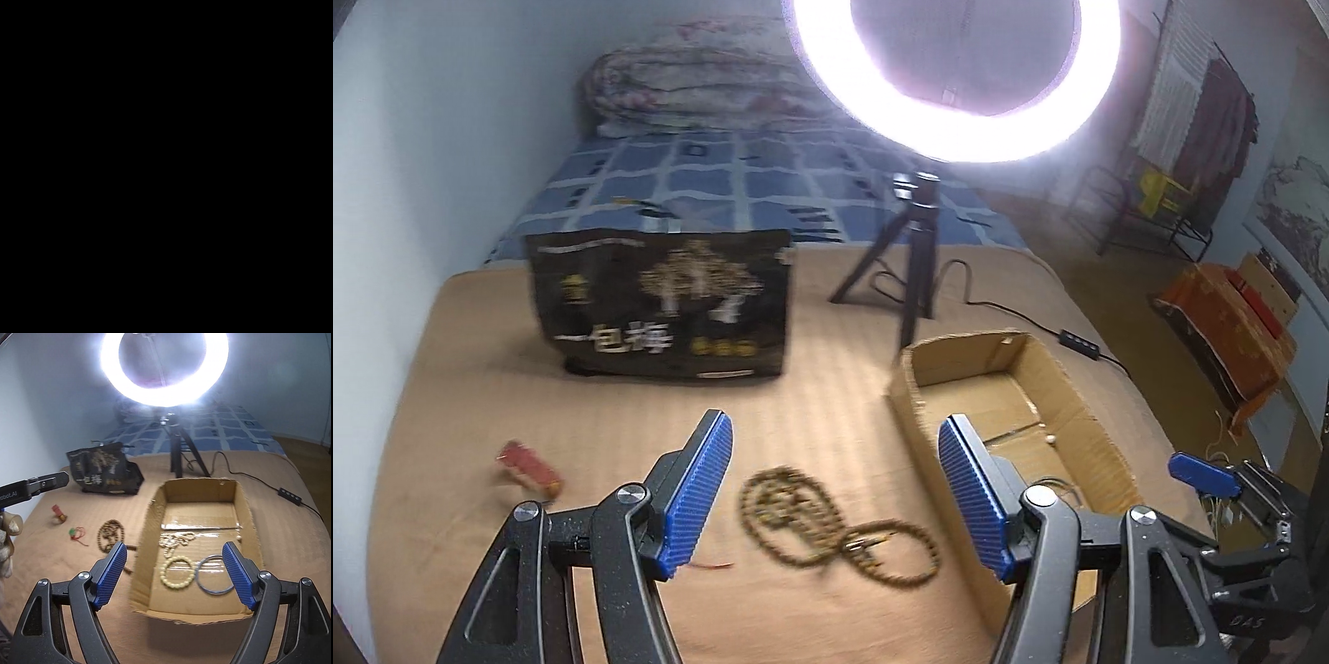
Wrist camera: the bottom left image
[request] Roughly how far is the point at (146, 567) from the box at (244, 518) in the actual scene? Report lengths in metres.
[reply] Around 0.190 m, point to point.
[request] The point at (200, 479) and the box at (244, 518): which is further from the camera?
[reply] The farther one is the point at (200, 479).
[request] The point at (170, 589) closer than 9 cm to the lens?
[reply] No.
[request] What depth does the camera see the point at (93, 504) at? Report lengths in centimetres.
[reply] Around 42.8 cm.
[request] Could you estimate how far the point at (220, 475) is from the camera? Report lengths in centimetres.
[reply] About 41.8 cm from the camera.
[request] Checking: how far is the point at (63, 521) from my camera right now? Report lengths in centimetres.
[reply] Around 39.8 cm.
